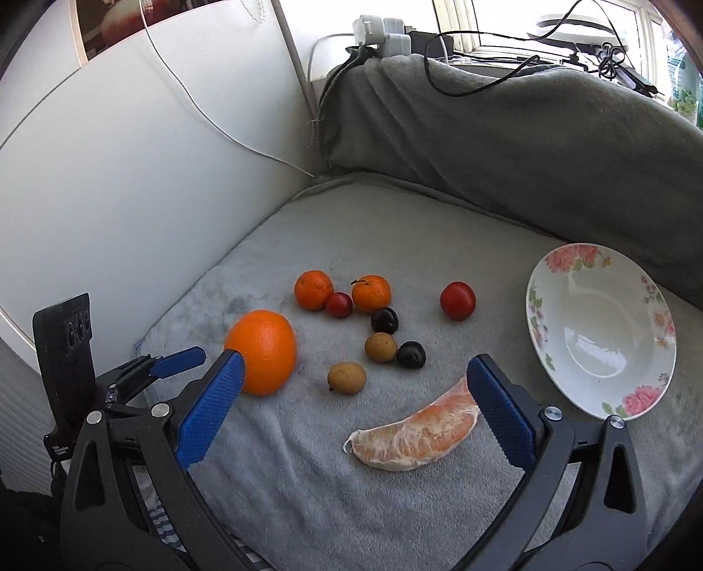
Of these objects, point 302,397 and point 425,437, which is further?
point 302,397

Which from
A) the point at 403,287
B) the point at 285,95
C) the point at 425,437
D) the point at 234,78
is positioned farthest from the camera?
the point at 285,95

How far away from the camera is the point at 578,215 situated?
0.707 feet

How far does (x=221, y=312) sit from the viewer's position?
0.301 m

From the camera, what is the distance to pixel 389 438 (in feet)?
0.517

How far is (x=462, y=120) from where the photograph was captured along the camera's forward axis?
9.27 inches

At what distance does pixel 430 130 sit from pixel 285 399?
1.071ft

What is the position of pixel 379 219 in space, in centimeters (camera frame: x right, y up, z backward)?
(3.4, 7.7, -35.2)

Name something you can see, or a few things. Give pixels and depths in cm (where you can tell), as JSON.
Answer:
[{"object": "white wall", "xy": [131, 153]}, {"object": "big orange", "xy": [263, 351], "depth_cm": 19.5}, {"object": "white floral bowl", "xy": [599, 330]}, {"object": "grey cushion", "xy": [505, 145], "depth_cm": 22.3}, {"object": "peeled pomelo segment", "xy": [418, 434], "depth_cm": 14.9}]

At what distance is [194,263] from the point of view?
363mm

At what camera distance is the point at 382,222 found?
0.346 m

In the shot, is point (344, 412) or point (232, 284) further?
point (232, 284)

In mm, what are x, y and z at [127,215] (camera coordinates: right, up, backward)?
(-300, 82, -258)

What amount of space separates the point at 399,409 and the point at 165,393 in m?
0.255

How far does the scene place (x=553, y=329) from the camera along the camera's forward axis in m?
0.177

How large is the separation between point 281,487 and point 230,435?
6.9cm

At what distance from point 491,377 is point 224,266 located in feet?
1.234

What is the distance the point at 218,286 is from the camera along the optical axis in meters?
0.337
